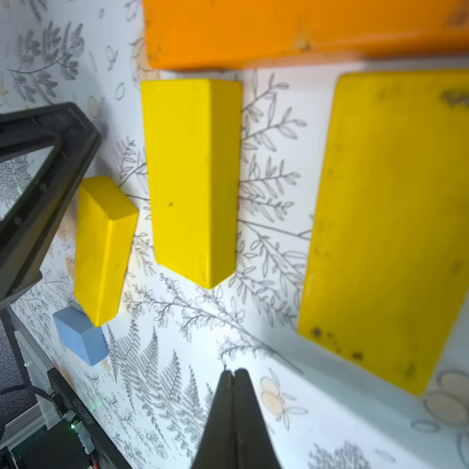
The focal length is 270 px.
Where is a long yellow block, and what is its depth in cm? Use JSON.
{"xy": [190, 110], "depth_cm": 7.0}
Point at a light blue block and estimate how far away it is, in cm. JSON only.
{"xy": [81, 336], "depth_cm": 19.5}
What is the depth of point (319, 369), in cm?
8.7
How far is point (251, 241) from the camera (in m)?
0.089
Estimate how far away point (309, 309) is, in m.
0.065
